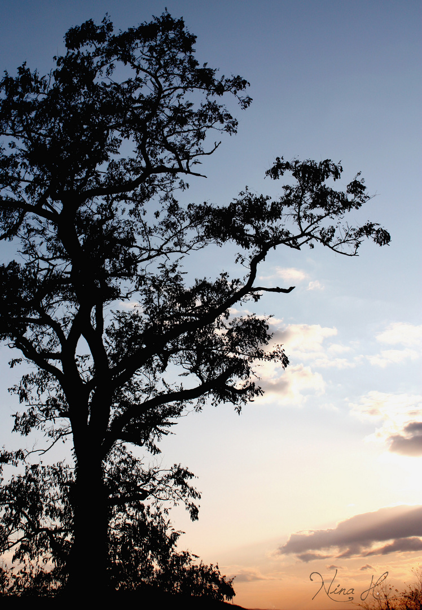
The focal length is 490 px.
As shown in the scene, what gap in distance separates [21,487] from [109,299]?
5647 mm

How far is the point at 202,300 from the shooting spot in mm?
14633

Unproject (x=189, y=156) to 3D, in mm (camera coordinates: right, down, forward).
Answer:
(-693, -4848, 16094)

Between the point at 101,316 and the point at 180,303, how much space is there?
2.34 meters

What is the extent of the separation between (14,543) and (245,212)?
11142mm

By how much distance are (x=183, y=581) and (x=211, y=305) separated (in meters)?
7.58

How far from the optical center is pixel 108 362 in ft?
45.2

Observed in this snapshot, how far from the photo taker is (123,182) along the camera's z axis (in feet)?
52.9

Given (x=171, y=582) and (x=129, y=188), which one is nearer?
(x=171, y=582)

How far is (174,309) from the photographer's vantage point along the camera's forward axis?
14.5 metres

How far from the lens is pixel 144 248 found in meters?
15.4

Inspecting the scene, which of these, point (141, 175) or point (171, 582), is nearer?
point (171, 582)

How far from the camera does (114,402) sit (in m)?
15.1

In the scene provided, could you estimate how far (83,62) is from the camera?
15133 millimetres

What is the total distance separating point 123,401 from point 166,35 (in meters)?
11.6

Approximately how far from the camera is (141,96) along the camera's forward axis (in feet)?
51.2

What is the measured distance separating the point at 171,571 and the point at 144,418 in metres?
4.13

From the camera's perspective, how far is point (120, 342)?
14.3 m

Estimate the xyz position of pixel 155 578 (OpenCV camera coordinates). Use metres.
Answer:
(-1.49, 7.33, 13.21)

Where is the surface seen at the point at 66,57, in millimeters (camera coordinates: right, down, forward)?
(-4388, -7502, 14906)

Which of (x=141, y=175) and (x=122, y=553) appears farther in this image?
(x=141, y=175)
